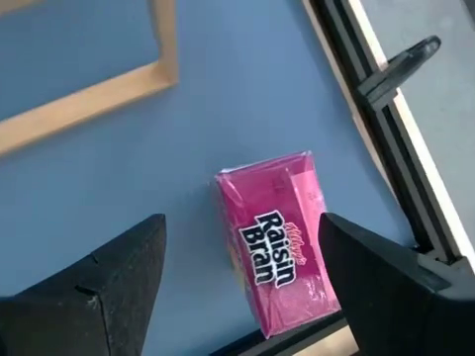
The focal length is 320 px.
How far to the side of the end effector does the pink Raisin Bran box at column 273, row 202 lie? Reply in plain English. Something like 1.2 cm to the right.
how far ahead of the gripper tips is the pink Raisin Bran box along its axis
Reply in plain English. The pink Raisin Bran box: 2.2 cm.
